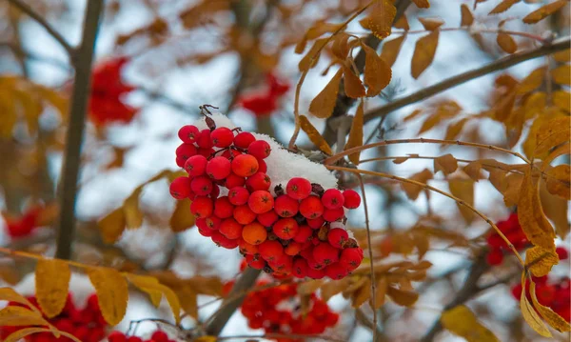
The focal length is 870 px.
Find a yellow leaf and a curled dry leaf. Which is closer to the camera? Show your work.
Yellow leaf: pixel (534, 214), depth ≈ 35.8 cm
Curled dry leaf: pixel (51, 285), depth ≈ 42.1 cm
Compare the depths: 35.8 < 42.1
Closer: yellow leaf
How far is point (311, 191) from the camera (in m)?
0.358
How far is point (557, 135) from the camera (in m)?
0.374
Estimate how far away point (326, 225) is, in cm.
36.5
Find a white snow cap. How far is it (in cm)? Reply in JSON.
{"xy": [283, 159], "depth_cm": 37.7}
